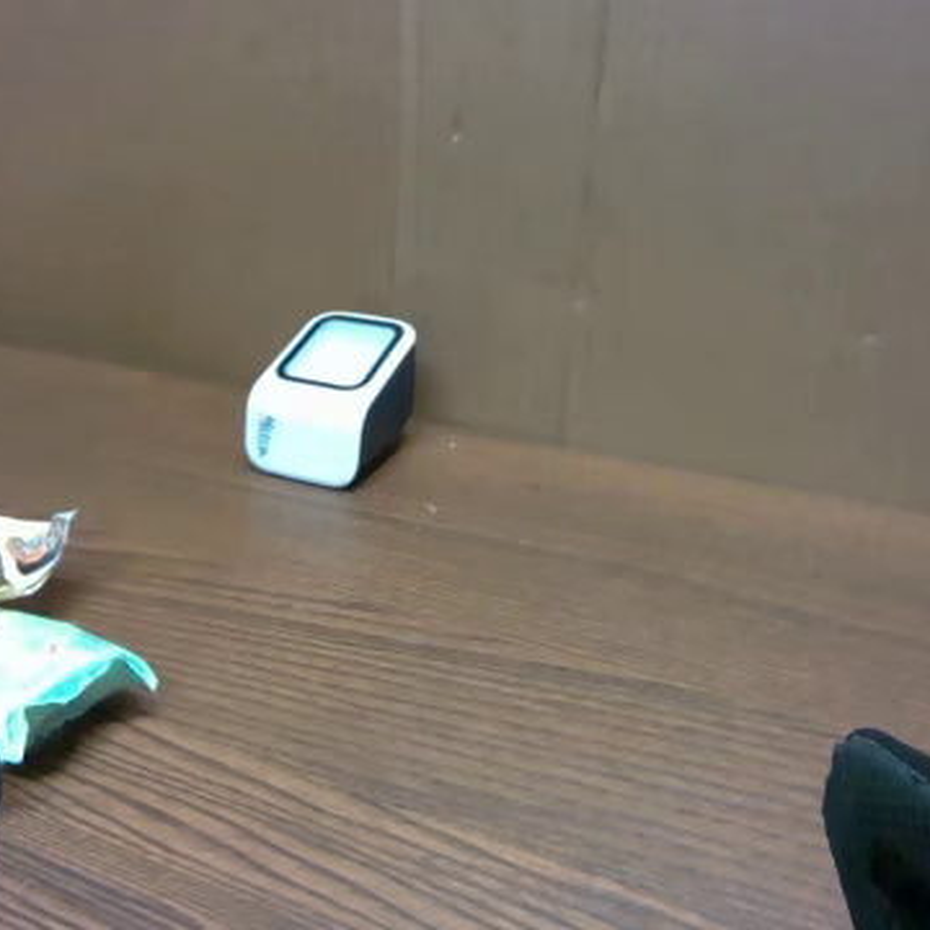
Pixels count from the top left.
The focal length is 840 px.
Input: Tapping the teal pack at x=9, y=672 on its right edge sends it which way, away from the centre or toward the centre of the image? Answer in JSON.
Output: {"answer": "away from the centre"}
Input: To get the teal pack more centred, should the arm rotate the camera a bit right? Answer in JSON.
Output: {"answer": "no"}
